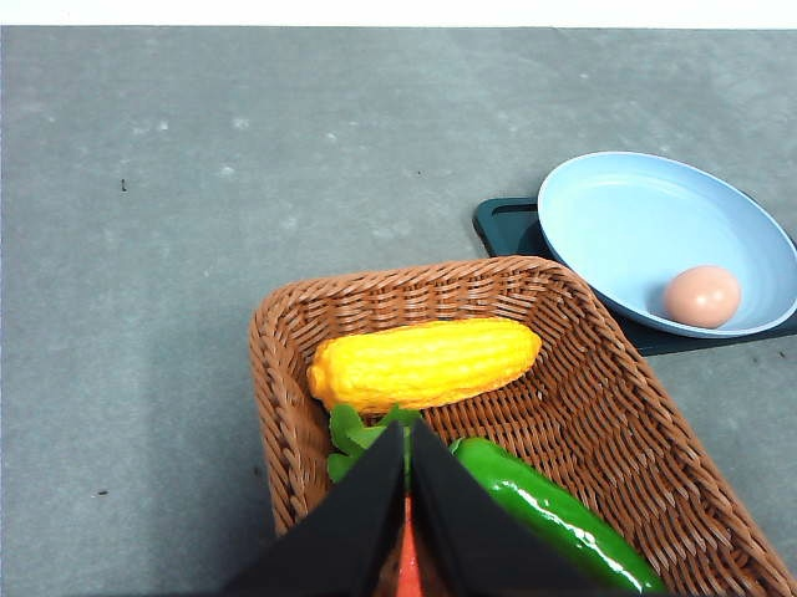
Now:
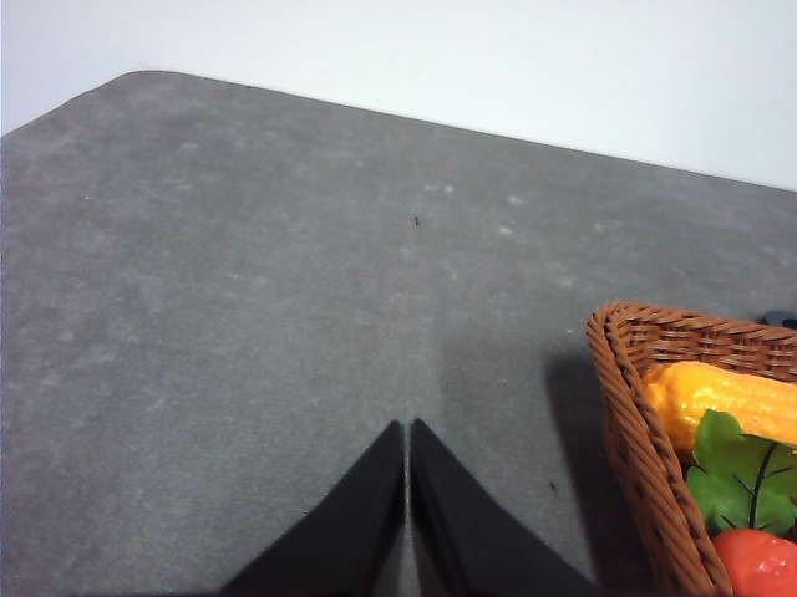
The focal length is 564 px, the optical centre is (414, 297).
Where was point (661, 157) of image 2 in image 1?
[407, 17]
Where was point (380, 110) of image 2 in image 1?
[76, 23]
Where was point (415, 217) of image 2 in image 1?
[121, 180]
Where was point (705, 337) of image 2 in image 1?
[374, 295]
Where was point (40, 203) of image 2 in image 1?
out of view
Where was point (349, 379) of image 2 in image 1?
[46, 425]
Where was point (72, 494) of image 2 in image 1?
out of view
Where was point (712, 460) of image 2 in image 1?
[346, 445]
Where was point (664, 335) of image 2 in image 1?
[337, 303]
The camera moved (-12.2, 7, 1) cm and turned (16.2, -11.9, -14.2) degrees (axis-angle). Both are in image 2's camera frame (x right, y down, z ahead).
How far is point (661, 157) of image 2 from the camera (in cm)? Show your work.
In image 1: (407, 17)
Lens distortion: small
Corrected for the turn = (407, 17) rotated by (-16.2, 11.9, 14.2) degrees = (567, 210)
Shift in x = 567 − 661 = -94 px
Pixels from centre = 567 − 414 = 153 px
Depth = (focal length × move right − pixels from centre × move ahead) / shift = (564 × (-12.2) − 153 × 1) / (-94) = (-6880.8 − 153) / (-94) = -7033.8 / (-94) = 74.8 cm
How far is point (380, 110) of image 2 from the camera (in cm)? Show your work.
In image 1: (76, 23)
Lens distortion: small
Corrected for the turn = (76, 23) rotated by (-16.2, 11.9, 14.2) degrees = (287, 166)
Shift in x = 287 − 380 = -93 px
Pixels from centre = 287 − 414 = -127 px
Depth = (focal length × move right − pixels from centre × move ahead) / shift = (564 × (-12.2) − (-127) × 1) / (-93) = (-6880.8 − (-127)) / (-93) = -6753.8 / (-93) = 72.6 cm
